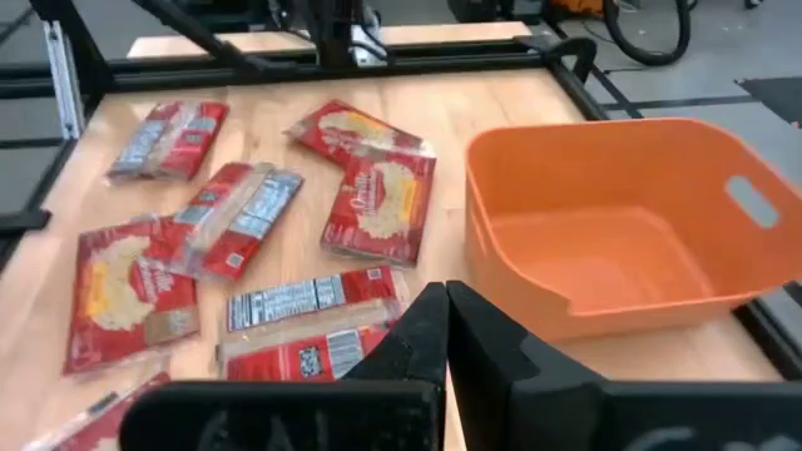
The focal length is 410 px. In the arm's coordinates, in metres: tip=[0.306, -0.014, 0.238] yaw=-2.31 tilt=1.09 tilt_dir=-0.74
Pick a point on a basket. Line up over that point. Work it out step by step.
Basket: pixel (633, 221)
Where the gripper would land: below the picture
Gap right in the picture ~ 0.258 m
Gap up in the picture ~ 0.260 m
Picture right, in the arm's axes = (cos(yaw), sin(yaw)) = (cos(-2.31), sin(-2.31)) = (-0.674, -0.739)
Picture up, in the arm's axes = (-sin(yaw), cos(yaw)) = (0.739, -0.674)
Move = gap right * picture right + gap up * picture up = 0.258 * (-0.674, -0.739) + 0.260 * (0.739, -0.674) = (0.018, -0.366) m
New position = tip + move = (0.306, -0.014) + (0.018, -0.366) = (0.324, -0.380) m
Length of the move = sqrt(0.018**2 + (-0.366)**2) = 0.366 m
Lined up to begin with (within 0.02 m)? 0.366 >= 0.02, so no
